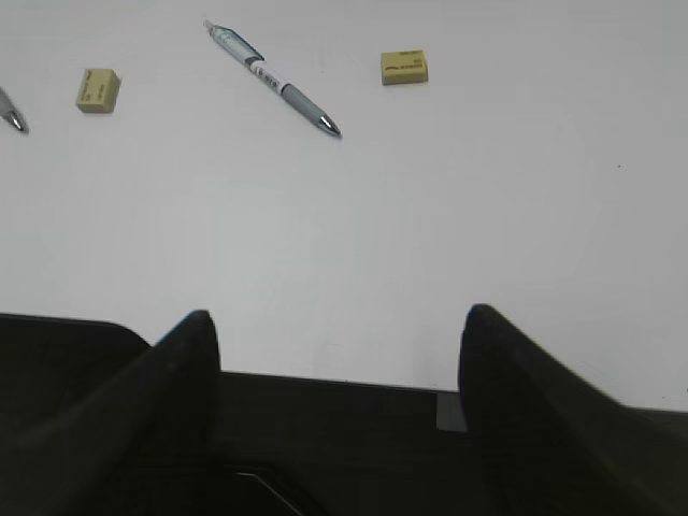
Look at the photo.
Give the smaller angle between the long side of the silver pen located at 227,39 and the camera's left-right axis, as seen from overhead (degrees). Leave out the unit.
45
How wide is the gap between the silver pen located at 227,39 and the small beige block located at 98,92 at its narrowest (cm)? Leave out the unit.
7.6
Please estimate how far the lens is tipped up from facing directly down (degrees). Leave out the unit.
20
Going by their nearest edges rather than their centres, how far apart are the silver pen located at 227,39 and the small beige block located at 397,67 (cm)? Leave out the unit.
5.1
